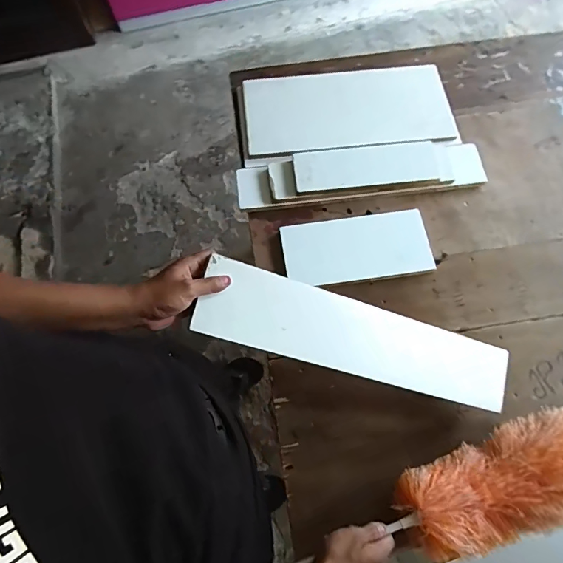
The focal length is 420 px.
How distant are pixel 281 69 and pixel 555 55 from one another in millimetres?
704

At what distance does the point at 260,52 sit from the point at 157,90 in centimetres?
58.4

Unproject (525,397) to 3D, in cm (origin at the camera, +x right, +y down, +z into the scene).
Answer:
(45.5, 21.7, 77.9)

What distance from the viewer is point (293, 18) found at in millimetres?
2132

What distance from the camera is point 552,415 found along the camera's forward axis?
66.2 centimetres

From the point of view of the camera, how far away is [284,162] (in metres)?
0.932

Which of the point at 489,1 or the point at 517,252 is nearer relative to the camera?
the point at 517,252

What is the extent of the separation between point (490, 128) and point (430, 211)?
285 millimetres

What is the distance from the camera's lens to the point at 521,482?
59.0 centimetres

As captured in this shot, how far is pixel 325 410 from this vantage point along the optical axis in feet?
2.561

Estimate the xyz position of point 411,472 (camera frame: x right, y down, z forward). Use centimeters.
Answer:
(19.9, 29.1, 63.8)

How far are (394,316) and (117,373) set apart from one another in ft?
1.468

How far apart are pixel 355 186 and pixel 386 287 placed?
22.4cm

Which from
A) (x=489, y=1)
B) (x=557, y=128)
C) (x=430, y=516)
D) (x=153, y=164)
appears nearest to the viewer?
(x=430, y=516)

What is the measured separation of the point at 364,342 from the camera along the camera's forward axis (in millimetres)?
633

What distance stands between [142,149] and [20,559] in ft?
7.078

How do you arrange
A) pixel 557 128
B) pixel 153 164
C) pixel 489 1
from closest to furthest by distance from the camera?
pixel 557 128
pixel 153 164
pixel 489 1

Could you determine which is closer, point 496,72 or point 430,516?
point 430,516

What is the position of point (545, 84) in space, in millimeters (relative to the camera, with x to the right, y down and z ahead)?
(658, -491, 1043)

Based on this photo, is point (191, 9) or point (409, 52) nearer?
point (409, 52)

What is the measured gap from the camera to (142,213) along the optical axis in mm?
1868

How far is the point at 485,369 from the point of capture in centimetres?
71.1

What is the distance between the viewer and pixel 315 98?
983 mm
